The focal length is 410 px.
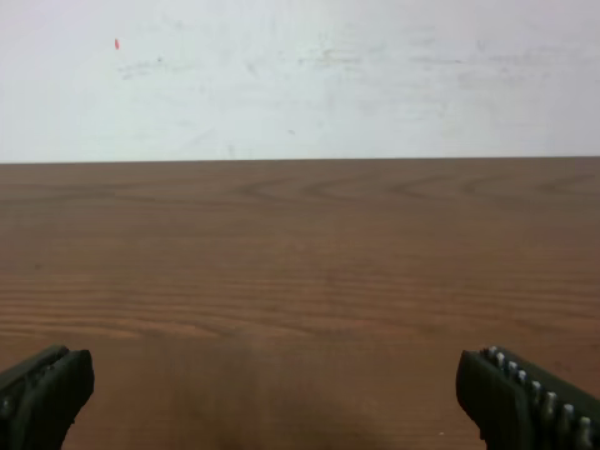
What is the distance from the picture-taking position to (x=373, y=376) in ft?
0.96

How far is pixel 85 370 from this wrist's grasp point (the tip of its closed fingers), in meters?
0.04

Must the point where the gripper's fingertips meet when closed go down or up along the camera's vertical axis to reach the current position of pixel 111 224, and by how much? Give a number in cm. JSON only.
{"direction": "up", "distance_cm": 3.5}

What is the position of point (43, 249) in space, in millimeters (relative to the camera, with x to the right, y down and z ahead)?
(-271, 26, 412)

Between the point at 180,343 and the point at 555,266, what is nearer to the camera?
the point at 180,343

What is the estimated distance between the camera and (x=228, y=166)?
592 mm

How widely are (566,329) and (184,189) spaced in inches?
17.25

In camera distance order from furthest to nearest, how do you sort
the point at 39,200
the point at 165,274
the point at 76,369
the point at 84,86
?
the point at 84,86, the point at 39,200, the point at 165,274, the point at 76,369

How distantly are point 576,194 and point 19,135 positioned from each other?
78.0cm

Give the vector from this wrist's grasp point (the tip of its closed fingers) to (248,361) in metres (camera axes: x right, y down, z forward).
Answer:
(-0.033, 0.068, 0.205)

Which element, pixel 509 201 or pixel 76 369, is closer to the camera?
pixel 76 369

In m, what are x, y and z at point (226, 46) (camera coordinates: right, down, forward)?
(-0.097, -0.236, 0.532)

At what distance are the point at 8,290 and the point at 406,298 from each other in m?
0.36

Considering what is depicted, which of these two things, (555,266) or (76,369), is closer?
(76,369)

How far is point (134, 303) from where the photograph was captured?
1.140 ft

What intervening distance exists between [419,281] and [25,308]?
0.35 metres

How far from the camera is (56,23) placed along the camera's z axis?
1.659ft

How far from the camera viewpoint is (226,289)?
367 millimetres

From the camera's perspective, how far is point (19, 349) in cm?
30.1

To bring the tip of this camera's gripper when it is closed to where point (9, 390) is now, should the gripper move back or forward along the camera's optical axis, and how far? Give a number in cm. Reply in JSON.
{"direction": "back", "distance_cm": 2.8}

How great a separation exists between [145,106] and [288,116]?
0.668ft

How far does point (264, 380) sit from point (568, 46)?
58.6 cm

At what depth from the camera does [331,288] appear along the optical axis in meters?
0.37

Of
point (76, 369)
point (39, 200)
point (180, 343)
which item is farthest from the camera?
point (39, 200)

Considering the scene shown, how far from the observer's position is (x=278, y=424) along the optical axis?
258 mm

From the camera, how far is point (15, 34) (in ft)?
1.67

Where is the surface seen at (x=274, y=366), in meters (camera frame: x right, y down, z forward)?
(-0.019, 0.104, 0.296)
